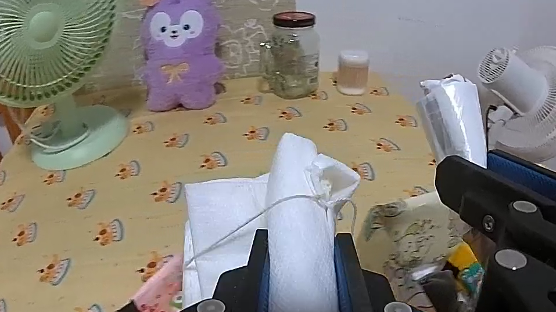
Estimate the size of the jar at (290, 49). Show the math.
Real size: about 14.9 cm
Endpoints: (290, 11), (290, 98)
Apparent size = 98 - 11 = 87 px
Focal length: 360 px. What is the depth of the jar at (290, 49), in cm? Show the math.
Distance = focal length * real size / apparent size = 360 * 14.9 / 87 = 61.7 cm
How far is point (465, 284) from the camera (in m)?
0.247
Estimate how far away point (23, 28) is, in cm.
28.6
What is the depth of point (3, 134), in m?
0.581
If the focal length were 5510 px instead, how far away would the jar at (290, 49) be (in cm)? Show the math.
Distance = focal length * real size / apparent size = 5510 * 14.9 / 87 = 943.7 cm
